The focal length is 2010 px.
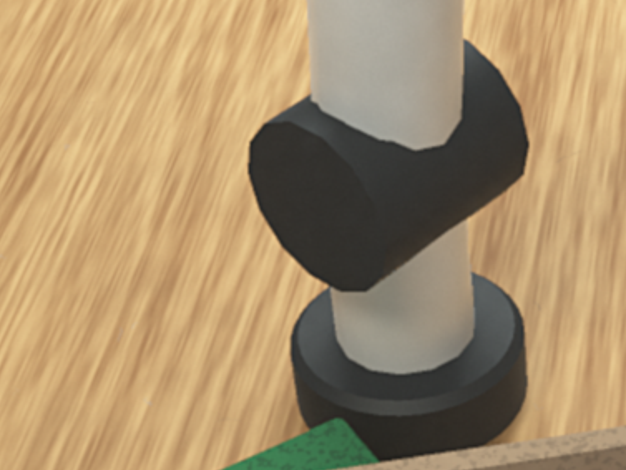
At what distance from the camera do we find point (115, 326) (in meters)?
0.883

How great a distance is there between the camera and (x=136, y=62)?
3.469 ft

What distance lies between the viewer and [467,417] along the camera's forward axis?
77.9 cm

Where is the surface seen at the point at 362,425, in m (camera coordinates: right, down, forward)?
(0.019, 0.074, 0.780)

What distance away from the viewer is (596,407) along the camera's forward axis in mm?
809

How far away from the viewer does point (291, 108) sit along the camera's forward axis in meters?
0.736

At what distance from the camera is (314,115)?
0.721m

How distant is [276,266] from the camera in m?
0.905

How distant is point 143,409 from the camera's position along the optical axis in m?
0.837

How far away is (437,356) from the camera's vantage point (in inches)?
30.82
